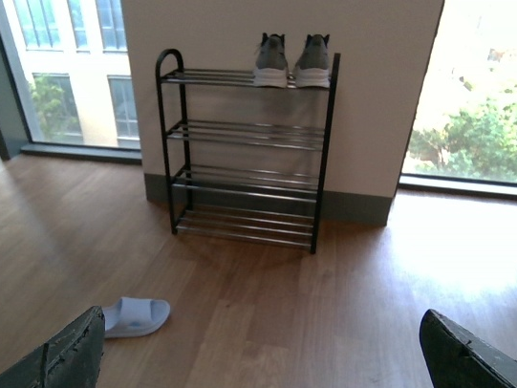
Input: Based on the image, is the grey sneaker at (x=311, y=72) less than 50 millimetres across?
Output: No.
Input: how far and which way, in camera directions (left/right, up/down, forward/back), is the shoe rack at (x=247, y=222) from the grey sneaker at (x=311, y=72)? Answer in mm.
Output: 145 millimetres left, then 362 millimetres down, then 340 millimetres forward.
